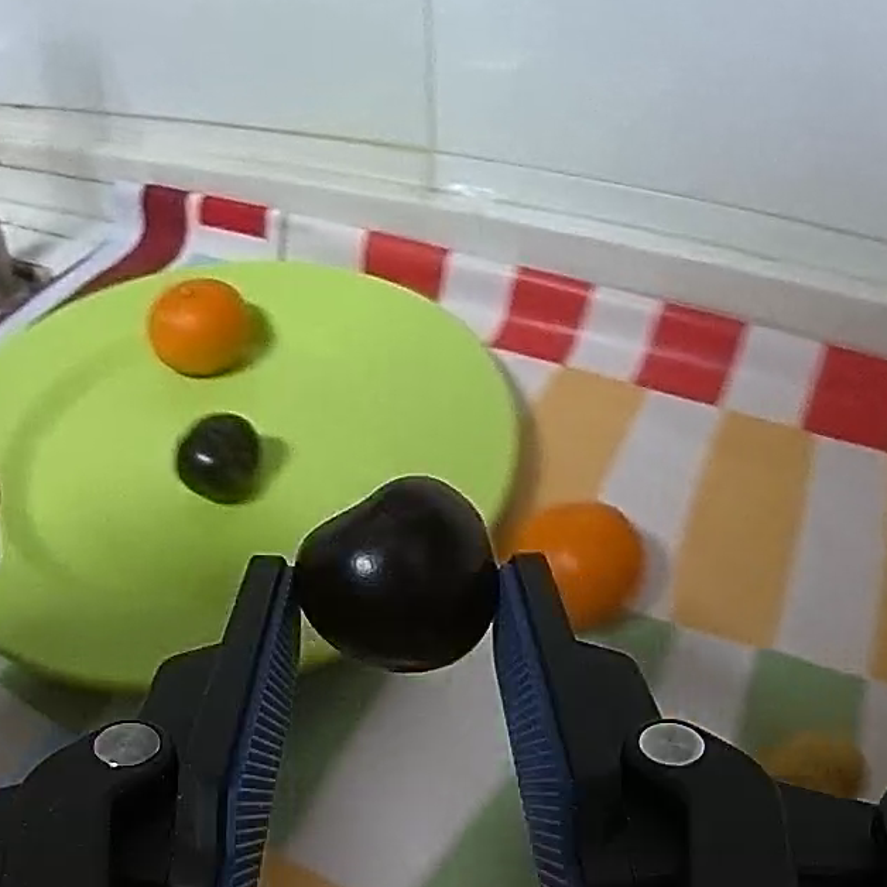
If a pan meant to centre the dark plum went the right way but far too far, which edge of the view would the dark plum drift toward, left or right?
right
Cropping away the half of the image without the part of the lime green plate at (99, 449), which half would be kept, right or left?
left
